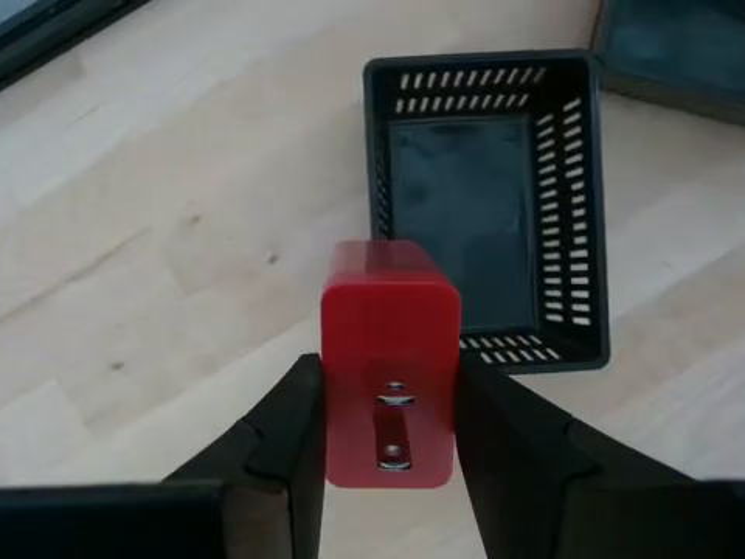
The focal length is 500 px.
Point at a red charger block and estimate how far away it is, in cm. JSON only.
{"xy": [391, 309], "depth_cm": 9.6}
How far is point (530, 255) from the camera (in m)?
0.292
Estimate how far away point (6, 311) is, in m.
0.296
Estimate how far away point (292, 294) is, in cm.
29.5
